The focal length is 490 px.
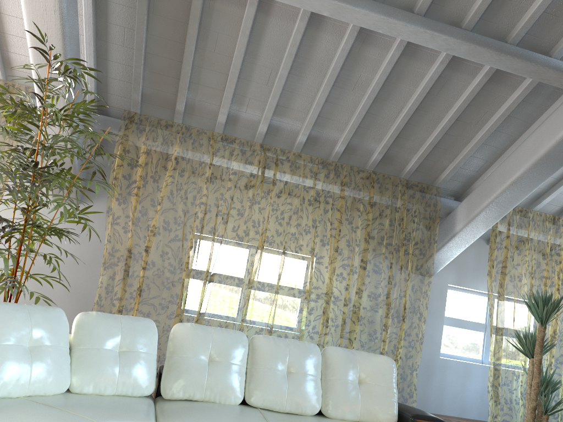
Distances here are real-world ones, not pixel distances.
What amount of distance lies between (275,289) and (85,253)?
5.68 m

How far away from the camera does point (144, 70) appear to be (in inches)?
179

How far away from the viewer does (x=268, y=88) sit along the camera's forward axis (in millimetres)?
4646

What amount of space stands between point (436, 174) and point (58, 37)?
4.00 meters

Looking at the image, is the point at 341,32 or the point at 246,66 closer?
the point at 341,32

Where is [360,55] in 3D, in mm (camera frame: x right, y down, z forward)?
(694, -1371, 4288)

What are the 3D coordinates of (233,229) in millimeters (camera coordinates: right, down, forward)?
(-1055, 404, 10690)

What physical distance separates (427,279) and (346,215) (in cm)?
227

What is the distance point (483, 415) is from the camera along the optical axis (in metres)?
6.17

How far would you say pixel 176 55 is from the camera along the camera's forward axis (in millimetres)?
4403

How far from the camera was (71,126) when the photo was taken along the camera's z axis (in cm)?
355

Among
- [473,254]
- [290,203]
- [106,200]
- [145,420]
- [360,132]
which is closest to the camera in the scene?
[145,420]

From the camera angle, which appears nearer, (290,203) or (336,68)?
(336,68)

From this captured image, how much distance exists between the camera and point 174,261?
410 inches

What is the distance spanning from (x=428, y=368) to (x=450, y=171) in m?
2.51

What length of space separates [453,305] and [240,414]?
15.1 feet

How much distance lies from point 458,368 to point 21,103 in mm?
5627

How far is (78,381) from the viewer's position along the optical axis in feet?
8.14

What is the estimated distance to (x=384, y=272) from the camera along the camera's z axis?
425 inches

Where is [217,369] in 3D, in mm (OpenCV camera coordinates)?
(-364, 909, 2794)

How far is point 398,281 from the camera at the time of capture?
1051 centimetres

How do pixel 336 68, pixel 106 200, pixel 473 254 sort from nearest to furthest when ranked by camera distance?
pixel 336 68
pixel 106 200
pixel 473 254

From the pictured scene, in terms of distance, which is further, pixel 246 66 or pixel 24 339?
pixel 246 66
